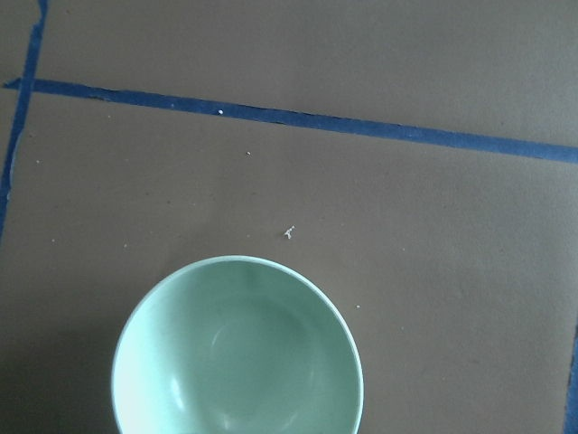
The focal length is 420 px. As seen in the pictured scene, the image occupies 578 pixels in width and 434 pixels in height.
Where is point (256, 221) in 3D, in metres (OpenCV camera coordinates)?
(-0.023, 0.004, 0.280)

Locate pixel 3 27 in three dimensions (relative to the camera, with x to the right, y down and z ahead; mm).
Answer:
(-212, -139, 307)

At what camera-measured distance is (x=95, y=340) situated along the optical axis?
28.7 centimetres

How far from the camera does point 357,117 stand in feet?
0.906

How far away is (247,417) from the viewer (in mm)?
264

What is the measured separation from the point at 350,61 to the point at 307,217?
0.107 m

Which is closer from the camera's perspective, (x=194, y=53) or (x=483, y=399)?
(x=483, y=399)

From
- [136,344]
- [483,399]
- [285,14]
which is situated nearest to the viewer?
[136,344]

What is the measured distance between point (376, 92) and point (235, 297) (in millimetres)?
161

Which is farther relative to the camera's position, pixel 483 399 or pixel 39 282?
pixel 39 282

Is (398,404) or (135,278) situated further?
(135,278)

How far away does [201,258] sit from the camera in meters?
0.283

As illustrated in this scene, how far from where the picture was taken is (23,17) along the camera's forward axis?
305 mm

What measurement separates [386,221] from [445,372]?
10.2cm

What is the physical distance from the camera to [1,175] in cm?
29.9

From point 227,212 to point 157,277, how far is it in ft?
0.214

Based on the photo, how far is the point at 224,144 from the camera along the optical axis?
11.21 inches

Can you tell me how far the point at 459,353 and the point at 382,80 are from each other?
18.2 cm

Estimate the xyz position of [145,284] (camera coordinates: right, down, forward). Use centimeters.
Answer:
(-9.9, 4.7, 28.6)

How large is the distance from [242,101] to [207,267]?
120mm

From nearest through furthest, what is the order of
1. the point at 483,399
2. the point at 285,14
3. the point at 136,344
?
the point at 136,344, the point at 483,399, the point at 285,14

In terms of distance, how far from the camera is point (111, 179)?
292 mm

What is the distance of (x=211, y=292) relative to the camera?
0.250 meters
